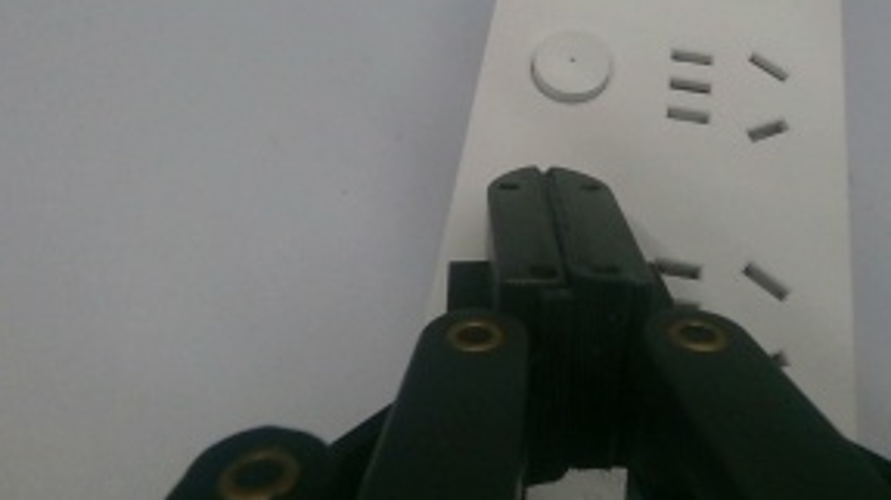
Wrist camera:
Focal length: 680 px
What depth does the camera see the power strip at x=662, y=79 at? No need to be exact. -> around 0.13 meters
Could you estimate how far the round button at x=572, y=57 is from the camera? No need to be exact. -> around 0.13 meters
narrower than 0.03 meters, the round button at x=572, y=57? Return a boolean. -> true
